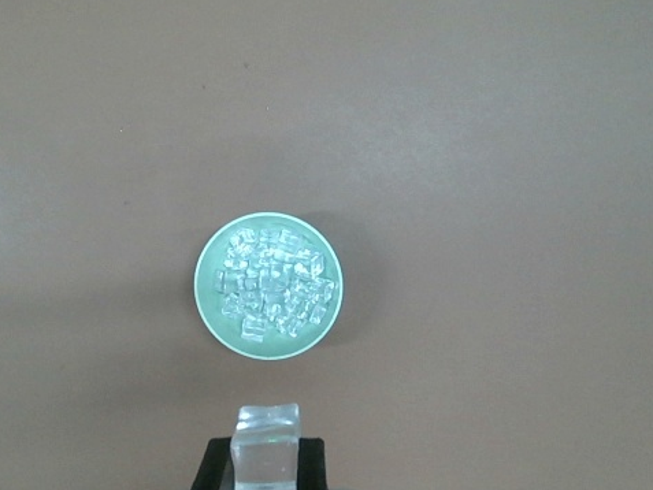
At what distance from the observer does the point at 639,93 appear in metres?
0.51

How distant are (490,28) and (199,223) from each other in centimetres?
33.2

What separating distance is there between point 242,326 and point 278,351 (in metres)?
0.04

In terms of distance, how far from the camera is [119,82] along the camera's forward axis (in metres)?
0.51

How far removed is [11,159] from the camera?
1.692ft

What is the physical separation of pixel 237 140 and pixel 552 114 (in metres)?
0.30

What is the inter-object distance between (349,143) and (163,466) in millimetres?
386

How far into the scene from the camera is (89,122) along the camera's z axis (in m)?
0.51

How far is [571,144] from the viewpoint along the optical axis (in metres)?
0.52

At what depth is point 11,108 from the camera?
1.679 ft

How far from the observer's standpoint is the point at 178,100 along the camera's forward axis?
51.2cm

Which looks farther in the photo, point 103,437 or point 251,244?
point 103,437

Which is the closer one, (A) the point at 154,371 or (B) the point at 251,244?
(B) the point at 251,244

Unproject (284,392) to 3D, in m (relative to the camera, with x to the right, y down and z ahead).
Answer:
(-0.044, 0.151, 0.535)

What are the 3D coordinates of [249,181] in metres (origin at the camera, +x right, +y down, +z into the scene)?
(-0.075, -0.062, 0.519)

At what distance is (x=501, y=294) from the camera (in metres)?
0.53

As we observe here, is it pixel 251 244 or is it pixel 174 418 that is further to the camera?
pixel 174 418

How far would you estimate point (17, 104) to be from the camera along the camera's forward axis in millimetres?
511

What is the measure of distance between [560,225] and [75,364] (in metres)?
0.51

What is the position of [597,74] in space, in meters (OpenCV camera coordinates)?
(0.252, -0.158, 0.513)

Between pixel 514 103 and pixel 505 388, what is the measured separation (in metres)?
0.28
